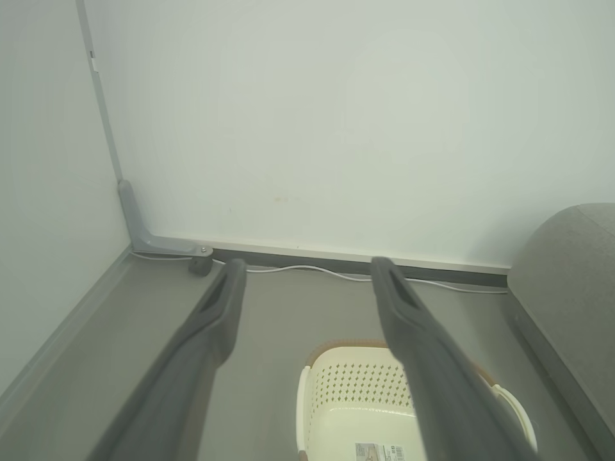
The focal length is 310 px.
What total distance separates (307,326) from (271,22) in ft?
2.126

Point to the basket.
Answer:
(314, 397)

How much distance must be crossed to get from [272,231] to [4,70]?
60.1cm

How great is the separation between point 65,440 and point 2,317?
22.7 cm

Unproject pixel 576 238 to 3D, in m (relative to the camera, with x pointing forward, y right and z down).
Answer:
(0.571, 0.517, 0.015)

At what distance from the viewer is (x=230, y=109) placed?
2.310 ft

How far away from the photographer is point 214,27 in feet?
2.035

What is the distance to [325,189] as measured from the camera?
799mm

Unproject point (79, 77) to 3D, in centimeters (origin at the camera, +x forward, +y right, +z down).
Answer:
(60.5, -43.8, -29.6)

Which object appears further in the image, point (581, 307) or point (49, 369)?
point (49, 369)

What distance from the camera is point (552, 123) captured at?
2.217 feet

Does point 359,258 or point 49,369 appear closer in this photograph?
point 49,369

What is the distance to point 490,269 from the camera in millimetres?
898

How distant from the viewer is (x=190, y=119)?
719mm

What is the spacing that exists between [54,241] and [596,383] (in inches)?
38.70

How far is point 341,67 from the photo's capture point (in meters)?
0.648

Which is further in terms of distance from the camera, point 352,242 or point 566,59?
point 352,242

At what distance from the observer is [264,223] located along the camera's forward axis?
864 millimetres
